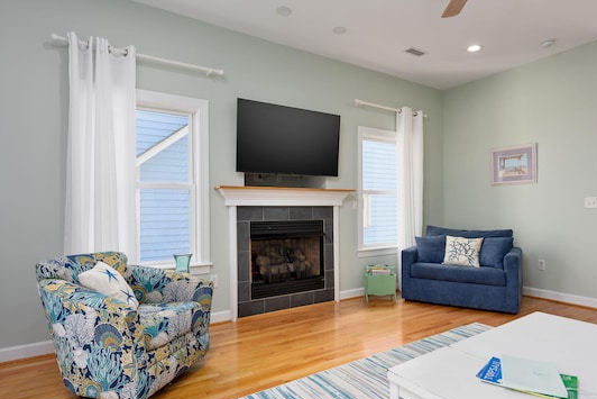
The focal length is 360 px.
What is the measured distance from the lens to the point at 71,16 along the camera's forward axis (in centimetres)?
305

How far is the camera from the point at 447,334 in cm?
298

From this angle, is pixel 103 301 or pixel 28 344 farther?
pixel 28 344

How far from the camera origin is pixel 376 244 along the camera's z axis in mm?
4695

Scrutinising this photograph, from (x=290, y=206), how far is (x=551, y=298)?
3296mm

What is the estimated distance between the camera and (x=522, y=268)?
398 centimetres

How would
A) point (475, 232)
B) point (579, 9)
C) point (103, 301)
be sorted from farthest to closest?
point (475, 232) > point (579, 9) > point (103, 301)

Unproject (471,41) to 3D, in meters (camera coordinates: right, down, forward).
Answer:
(1.87, -1.70, 3.80)

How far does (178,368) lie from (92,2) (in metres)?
2.94

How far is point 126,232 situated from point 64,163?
70 cm

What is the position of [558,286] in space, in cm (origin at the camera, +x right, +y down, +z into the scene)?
(307, 102, 399)

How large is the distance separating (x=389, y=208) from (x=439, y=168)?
1184mm

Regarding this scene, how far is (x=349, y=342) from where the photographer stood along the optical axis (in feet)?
9.55

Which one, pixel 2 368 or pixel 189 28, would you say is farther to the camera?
pixel 189 28

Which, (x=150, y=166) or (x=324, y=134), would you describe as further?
(x=324, y=134)

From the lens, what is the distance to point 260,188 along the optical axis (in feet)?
12.3

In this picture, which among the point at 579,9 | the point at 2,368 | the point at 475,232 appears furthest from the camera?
the point at 475,232

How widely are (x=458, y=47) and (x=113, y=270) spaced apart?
4.01 m

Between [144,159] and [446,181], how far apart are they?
13.7 ft

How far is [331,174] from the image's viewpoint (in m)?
4.22

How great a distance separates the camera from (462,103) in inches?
203

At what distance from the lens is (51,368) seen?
264 centimetres

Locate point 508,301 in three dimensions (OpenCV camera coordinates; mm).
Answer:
(2157, 1047, 3494)
